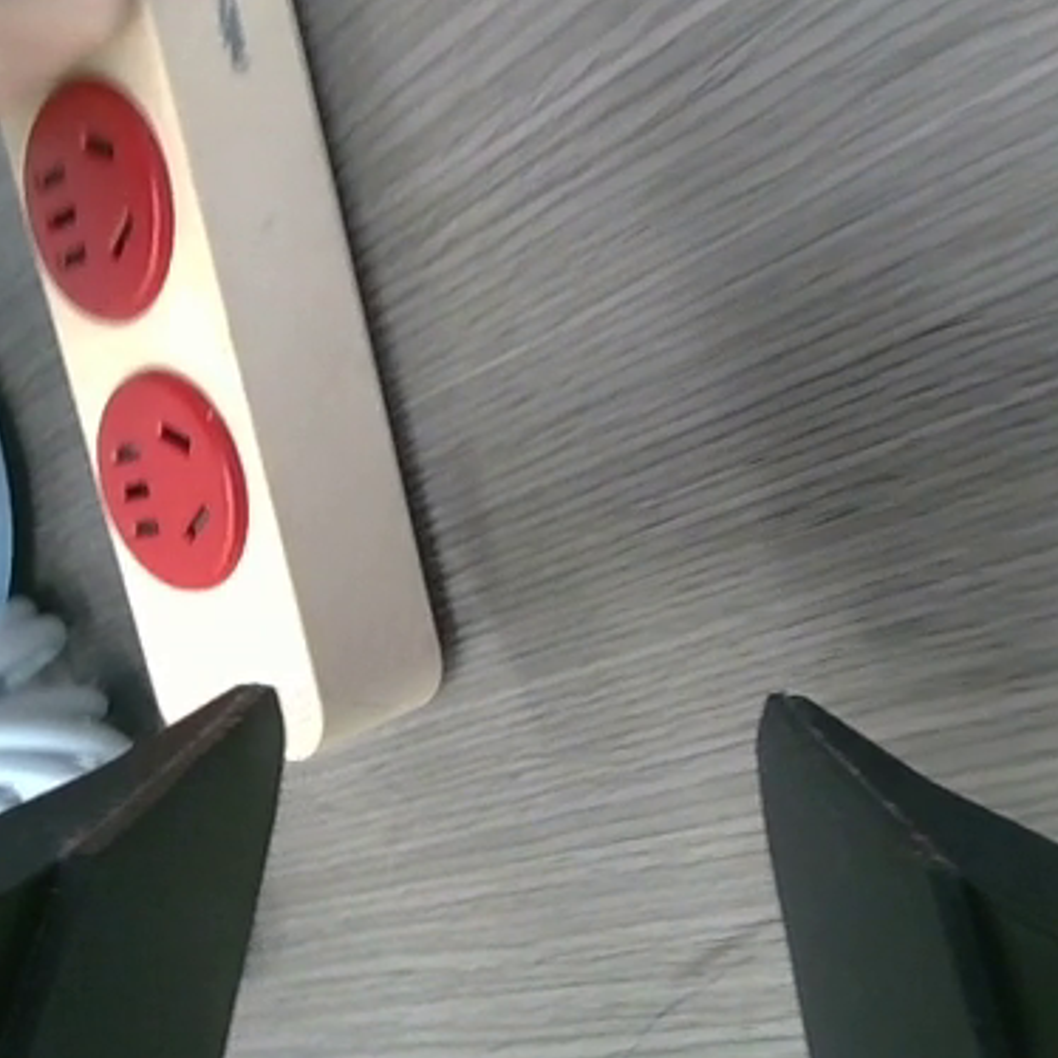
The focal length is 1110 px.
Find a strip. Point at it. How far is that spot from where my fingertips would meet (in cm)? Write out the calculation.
Where the fingertips would meet: at (515, 713), depth ≈ 14.9 cm
Strip: at (264, 411), depth ≈ 16.9 cm
Forward = object depth - fingertip depth = 16.9 - 14.9 = 2.0 cm
Right of the fingertips ≈ -3.9 cm
Down from the fingertips ≈ -4.4 cm
Distance = sqrt(forward^2 + right^2 + down^2) = sqrt(2.0^2 + (-3.9)^2 + (-4.4)^2) = 6.2 cm
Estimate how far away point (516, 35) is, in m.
0.17
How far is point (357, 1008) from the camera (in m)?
0.24
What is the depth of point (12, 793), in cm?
22.2
